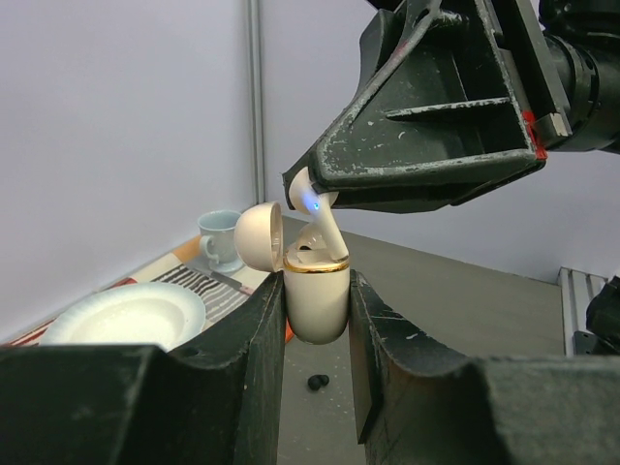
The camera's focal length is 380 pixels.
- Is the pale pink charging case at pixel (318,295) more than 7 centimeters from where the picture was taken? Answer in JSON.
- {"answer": true}
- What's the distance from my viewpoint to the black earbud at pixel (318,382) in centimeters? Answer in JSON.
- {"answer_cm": 47.3}
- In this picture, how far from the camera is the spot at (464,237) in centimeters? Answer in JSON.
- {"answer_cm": 81.8}
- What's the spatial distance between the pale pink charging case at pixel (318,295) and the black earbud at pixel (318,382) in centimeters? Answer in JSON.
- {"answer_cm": 39.2}
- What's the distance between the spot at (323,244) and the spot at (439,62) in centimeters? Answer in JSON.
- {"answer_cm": 8.8}
